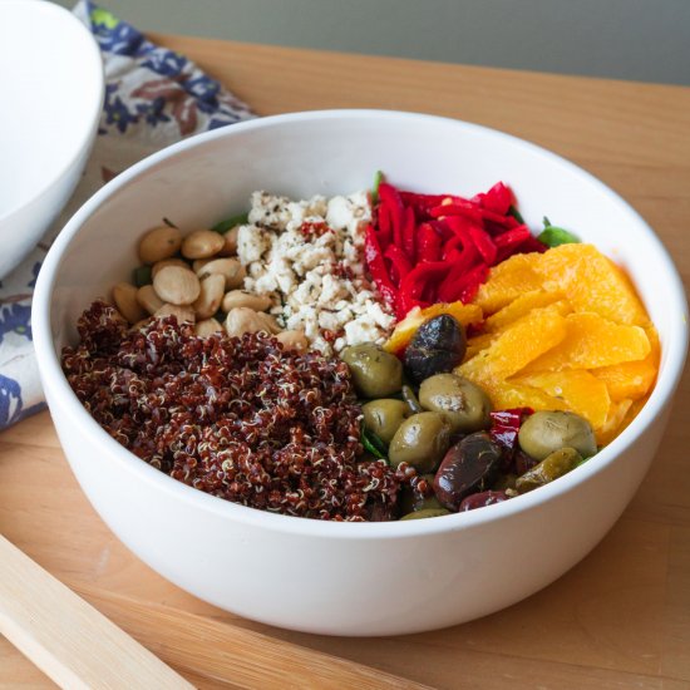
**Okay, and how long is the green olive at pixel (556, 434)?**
The overall length of the green olive at pixel (556, 434) works out to 2.6 cm.

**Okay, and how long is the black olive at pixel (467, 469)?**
The overall length of the black olive at pixel (467, 469) works out to 2.7 cm.

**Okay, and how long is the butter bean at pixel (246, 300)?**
The overall length of the butter bean at pixel (246, 300) works out to 1.8 cm.

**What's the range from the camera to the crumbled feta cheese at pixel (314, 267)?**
Along the camera's viewing axis, the crumbled feta cheese at pixel (314, 267) is 67.6 cm out.

